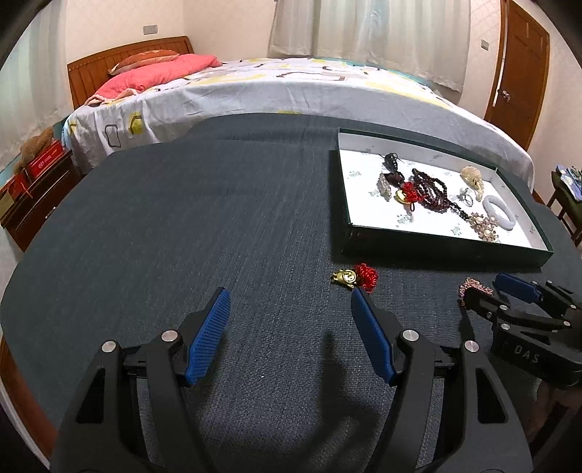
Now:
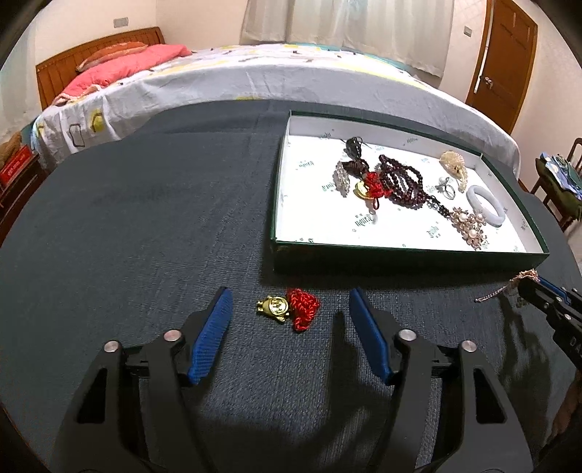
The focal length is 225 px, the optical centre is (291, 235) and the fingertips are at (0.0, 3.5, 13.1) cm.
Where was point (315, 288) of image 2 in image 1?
[373, 265]
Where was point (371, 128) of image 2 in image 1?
[404, 145]
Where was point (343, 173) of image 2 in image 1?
[386, 182]
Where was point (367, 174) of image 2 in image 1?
[404, 183]
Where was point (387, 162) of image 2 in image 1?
[418, 175]
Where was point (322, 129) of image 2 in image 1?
[364, 145]
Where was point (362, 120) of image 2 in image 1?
[396, 138]
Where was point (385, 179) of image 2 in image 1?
[417, 189]
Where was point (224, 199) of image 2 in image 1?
[291, 199]
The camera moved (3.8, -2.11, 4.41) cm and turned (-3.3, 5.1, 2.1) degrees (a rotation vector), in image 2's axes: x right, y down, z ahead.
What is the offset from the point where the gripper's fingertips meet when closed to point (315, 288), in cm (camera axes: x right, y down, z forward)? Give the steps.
Same point in image 1: (373, 265)
Lens distortion: small
With the camera's turn undone = (373, 265) rotated by (3.3, -5.1, -2.1) degrees = (351, 249)
Shift in y = 249 − 288 = -39 px
Pixels from centre = 249 − 235 = 14 px
Depth = (focal length × move down − pixels from centre × move ahead) ÷ shift = (225 × (-2.11) − 14 × 4.41) ÷ (-39) = (-474.75 − 61.74) ÷ (-39) = -536.49 ÷ (-39) = 13.8 cm
Right of the camera ≈ 1.5 cm
Down from the camera ≈ 3.4 cm
Offset = (right, down, depth) − fingertips = (1.5, 3.4, 13.8) − (0.0, 3.5, 13.1) = (1.5, -0.1, 0.7) cm
Between the fingers? maybe
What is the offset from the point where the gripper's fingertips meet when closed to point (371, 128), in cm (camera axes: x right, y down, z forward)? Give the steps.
Same point in image 1: (404, 145)
Lens distortion: too large to triangulate
Depth by eye ≈ 26.4 cm
Right of the camera ≈ 10.8 cm
Down from the camera ≈ -14.4 cm
Offset = (right, down, depth) − fingertips = (10.8, -14.4, 26.4) − (0.0, 3.5, 13.1) = (10.8, -17.9, 13.3) cm
Between the fingers? no
